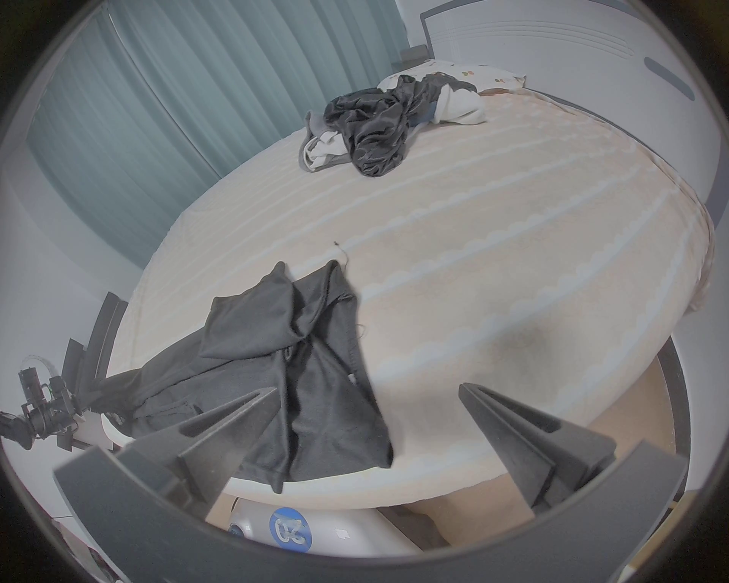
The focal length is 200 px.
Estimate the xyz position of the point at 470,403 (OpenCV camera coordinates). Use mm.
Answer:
(51, 53, 79)

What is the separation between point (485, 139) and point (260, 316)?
18.62 inches

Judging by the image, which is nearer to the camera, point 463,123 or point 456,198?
point 456,198

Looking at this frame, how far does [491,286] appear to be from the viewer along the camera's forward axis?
0.153 m

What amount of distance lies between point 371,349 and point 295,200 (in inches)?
13.06

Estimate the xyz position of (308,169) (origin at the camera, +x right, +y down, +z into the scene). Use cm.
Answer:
(-13.1, -28.9, 41.0)

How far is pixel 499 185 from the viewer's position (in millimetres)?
208

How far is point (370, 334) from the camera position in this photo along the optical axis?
16.9 centimetres

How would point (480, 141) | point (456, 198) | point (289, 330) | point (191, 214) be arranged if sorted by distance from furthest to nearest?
point (191, 214)
point (480, 141)
point (456, 198)
point (289, 330)

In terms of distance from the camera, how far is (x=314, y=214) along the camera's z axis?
300 millimetres

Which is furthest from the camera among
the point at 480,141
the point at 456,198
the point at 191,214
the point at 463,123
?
the point at 191,214

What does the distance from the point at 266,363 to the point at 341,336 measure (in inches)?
3.17

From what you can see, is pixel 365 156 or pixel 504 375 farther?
pixel 365 156

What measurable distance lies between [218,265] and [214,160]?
1495 millimetres

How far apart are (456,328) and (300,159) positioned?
493 mm

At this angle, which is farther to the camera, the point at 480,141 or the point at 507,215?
the point at 480,141

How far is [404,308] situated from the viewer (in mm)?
171

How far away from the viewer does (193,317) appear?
28.6 centimetres

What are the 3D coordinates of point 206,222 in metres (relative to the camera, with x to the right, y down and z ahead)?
(-0.555, -0.247, 0.556)

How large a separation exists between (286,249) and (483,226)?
0.853 feet

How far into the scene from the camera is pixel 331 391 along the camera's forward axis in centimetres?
14.4

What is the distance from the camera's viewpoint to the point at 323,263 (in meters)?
0.235

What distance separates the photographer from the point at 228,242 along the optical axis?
376mm
